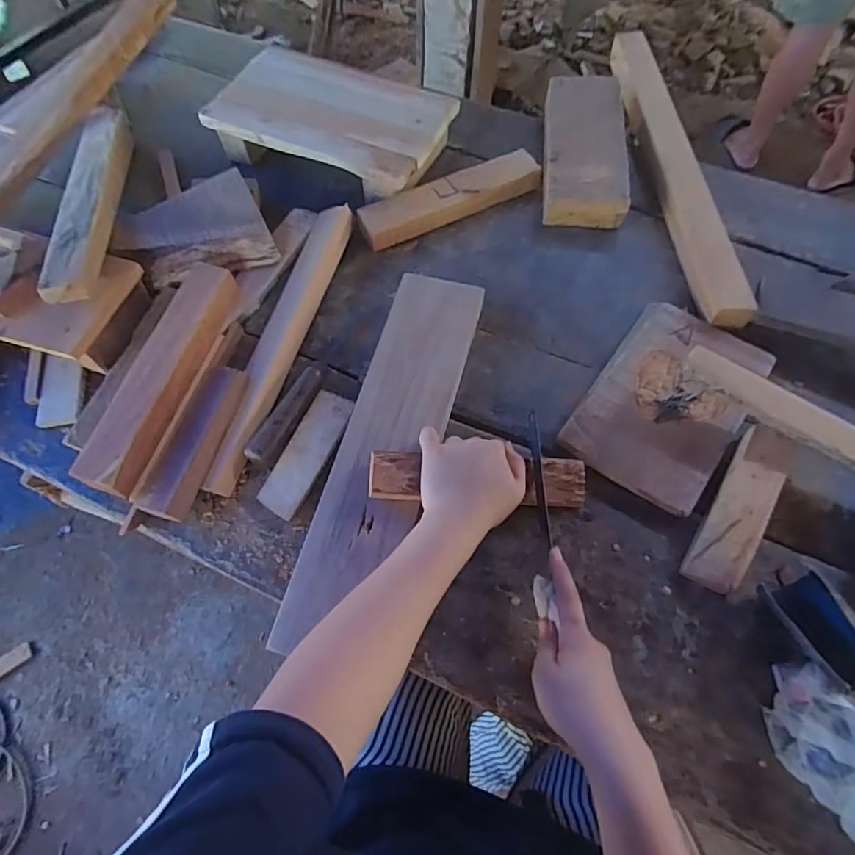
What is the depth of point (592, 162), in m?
0.690
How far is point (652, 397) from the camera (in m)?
0.545
